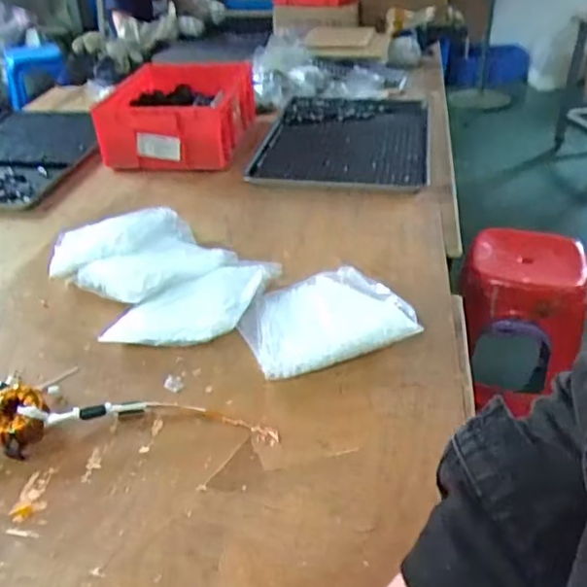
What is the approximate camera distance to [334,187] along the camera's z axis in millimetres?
1221

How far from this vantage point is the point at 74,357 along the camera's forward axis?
0.850m

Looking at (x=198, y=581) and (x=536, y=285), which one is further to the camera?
(x=536, y=285)

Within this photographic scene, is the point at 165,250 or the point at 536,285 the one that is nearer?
the point at 165,250

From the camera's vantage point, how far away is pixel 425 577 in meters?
0.308

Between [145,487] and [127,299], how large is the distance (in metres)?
0.331

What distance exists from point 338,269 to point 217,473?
40.5 centimetres

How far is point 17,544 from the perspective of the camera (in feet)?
2.064

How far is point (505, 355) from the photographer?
1969 millimetres

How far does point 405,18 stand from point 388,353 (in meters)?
1.681

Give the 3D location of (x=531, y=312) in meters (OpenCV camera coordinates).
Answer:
(0.563, 0.045, 1.457)

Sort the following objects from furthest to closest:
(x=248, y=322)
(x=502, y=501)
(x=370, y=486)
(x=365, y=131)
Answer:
(x=365, y=131) > (x=248, y=322) > (x=370, y=486) > (x=502, y=501)

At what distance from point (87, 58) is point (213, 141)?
3.001 ft

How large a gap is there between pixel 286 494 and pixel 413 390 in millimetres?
223

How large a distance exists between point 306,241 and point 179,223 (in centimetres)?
23.2

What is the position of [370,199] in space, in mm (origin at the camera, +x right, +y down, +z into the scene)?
(151, -184, 1203)

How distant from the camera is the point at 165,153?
1.372 m

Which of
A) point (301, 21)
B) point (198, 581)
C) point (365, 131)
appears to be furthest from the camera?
point (301, 21)

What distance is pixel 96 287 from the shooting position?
0.972 m

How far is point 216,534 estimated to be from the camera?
62.7cm

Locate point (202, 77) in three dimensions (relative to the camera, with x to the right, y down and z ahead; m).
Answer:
(-0.230, -0.548, 1.559)

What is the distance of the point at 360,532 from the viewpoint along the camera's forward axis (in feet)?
2.032

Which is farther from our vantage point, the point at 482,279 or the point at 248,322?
the point at 482,279
